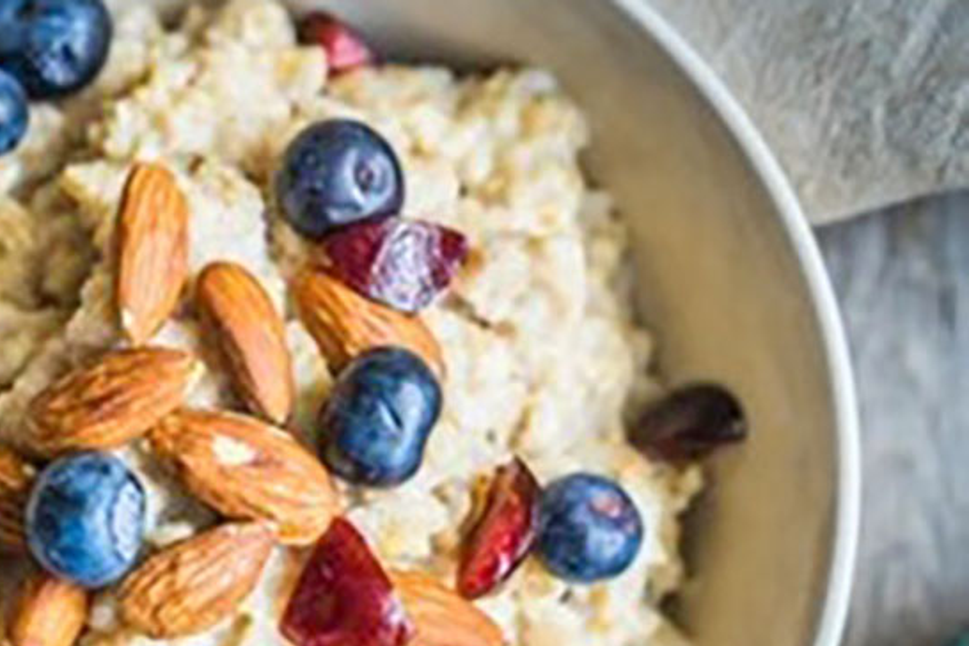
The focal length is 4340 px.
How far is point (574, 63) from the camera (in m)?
0.528
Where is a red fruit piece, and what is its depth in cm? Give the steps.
Pixel: (396, 259)
Edges: (323, 252), (462, 265)
Span in the image = √((462 - 323)² + (265 - 252)²) = 140 px
Real span ≈ 1.6 cm
Depth = focal length × real span / span in the image = 4340 × 1.6 / 140 = 49.6 cm
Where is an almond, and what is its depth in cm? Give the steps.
Pixel: (249, 471)
Edges: (157, 425), (334, 515)
Span in the image = √((334 - 157)² + (515 - 425)²) = 199 px
Real span ≈ 2.2 cm
Depth = focal length × real span / span in the image = 4340 × 2.2 / 199 = 48.0 cm
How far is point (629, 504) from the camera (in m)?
0.509
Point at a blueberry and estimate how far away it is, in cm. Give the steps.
Pixel: (338, 178)
Edges: (279, 196), (396, 160)
Span in the image = √((396 - 279)² + (196 - 160)²) = 122 px
Real span ≈ 1.4 cm
Depth = focal length × real span / span in the image = 4340 × 1.4 / 122 = 49.8 cm
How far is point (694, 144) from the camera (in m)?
0.522
